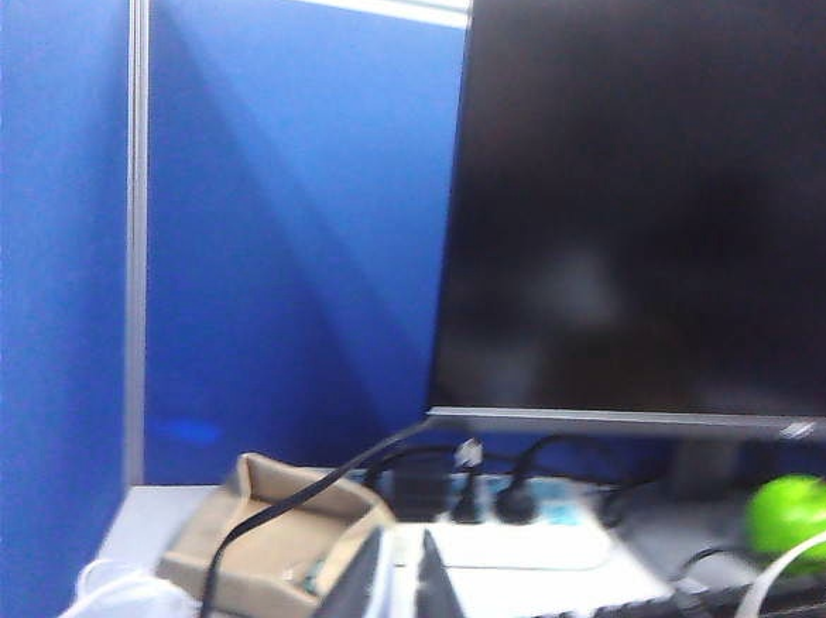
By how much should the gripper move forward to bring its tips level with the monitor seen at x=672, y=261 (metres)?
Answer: 0.361 metres.
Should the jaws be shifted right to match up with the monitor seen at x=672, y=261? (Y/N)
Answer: Y.
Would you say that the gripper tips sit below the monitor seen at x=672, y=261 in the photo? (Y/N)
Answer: Y.
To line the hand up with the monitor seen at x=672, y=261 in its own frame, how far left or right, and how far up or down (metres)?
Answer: 0.161 metres to the right, then 0.139 metres down.
